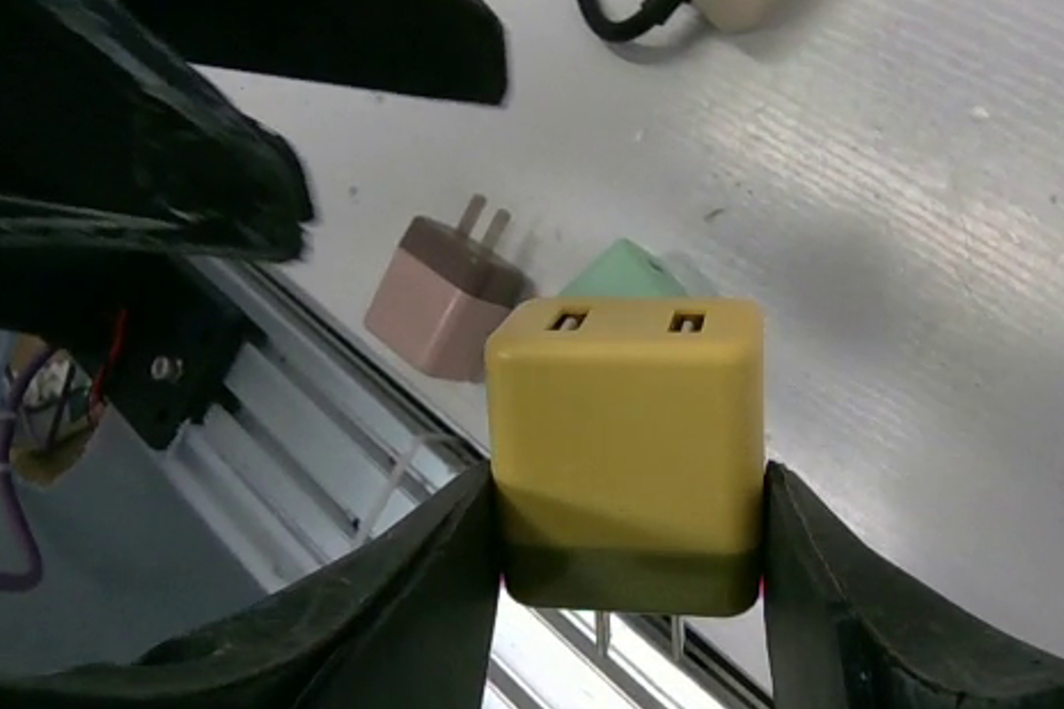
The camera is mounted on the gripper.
20 millimeters of clearance, enough for the yellow plug? Return a boolean. -> False
